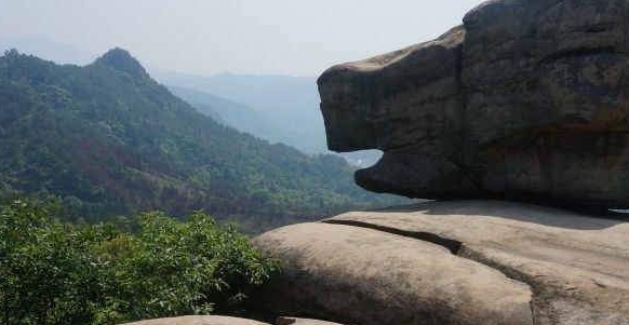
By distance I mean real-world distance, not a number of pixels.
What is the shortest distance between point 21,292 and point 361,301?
479cm

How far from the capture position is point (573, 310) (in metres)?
7.90

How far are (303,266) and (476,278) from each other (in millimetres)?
2912

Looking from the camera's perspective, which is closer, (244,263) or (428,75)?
(244,263)

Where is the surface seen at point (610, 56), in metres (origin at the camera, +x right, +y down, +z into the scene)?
(4.93, -1.77, 11.26)

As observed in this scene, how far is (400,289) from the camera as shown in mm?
9036

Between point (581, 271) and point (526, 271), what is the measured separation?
0.70 meters

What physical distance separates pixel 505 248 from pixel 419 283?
158 centimetres

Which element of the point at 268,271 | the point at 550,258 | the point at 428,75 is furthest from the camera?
the point at 428,75

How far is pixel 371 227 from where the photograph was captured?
38.5 ft

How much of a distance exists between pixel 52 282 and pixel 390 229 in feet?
17.0

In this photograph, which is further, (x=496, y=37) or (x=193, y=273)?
(x=496, y=37)

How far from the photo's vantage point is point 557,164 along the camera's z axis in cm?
1250

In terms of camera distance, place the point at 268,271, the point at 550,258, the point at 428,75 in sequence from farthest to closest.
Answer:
1. the point at 428,75
2. the point at 268,271
3. the point at 550,258

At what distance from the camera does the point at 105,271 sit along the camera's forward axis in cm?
1020

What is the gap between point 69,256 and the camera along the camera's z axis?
32.9 feet

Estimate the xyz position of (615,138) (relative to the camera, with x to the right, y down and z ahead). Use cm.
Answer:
(528, -42, 1187)

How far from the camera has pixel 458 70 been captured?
1336 centimetres

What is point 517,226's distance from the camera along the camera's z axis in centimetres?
1064

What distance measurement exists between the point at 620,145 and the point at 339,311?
597 cm

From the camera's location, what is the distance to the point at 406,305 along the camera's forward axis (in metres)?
8.83

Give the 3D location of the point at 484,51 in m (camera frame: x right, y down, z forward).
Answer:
(3.21, -2.10, 12.82)

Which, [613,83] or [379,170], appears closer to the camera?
[613,83]
